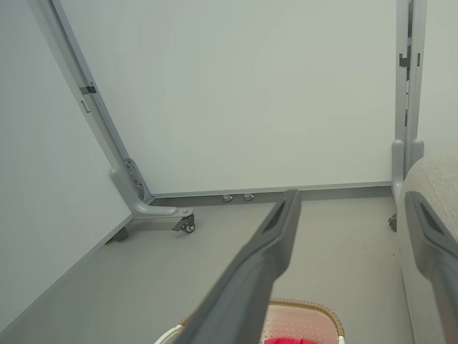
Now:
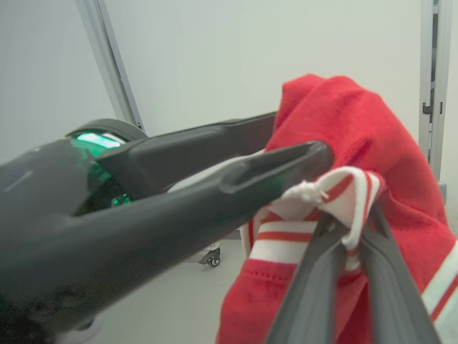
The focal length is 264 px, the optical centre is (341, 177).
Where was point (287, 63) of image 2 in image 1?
[252, 9]
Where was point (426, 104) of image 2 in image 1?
[402, 55]
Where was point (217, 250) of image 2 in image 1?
[191, 216]
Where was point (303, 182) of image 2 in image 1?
moved
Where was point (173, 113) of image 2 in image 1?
[128, 70]
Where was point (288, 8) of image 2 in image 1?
out of view
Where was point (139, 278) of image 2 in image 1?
on the gripper
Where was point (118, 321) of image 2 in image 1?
[92, 291]
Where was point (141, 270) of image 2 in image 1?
on the gripper
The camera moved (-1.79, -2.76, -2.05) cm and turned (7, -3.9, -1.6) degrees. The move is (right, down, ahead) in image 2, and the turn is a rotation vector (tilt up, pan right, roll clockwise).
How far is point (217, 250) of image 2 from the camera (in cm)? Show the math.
Match in image 1: (191, 216)
Lens distortion: small
With the camera's turn undone = (191, 216) rotated by (-7, 3.9, 1.6) degrees = (209, 244)
Parallax in x = 209 - 217 = -8 px, too small to triangulate
Depth ≈ 92.5 cm
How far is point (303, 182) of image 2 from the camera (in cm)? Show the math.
Match in image 1: it moved, so can't triangulate
Depth ≈ 8.6 cm
